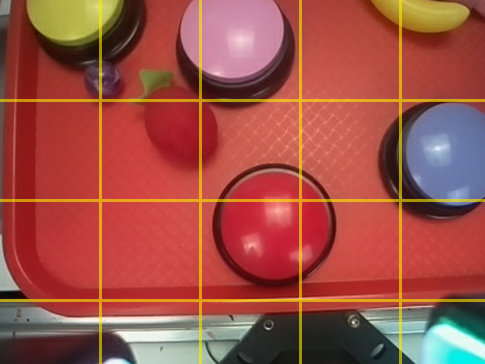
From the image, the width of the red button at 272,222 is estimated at 7.8 centimeters.
